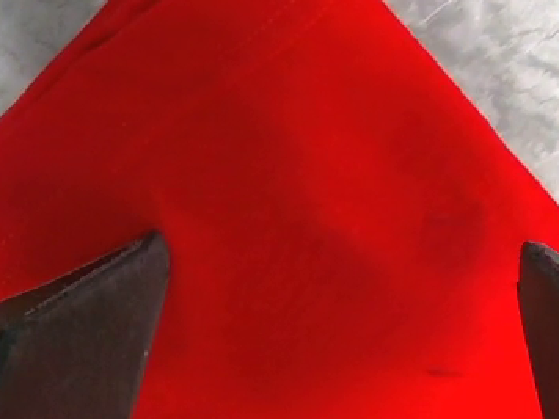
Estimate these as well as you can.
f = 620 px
What depth does the camera see point [60, 251] at (cm)? Digits only.
14.8
So how far is point [60, 251] from point [512, 33] (cm)? Digits only.
12.6
Point [369, 113]: less than 30cm from camera? (yes/no)
yes
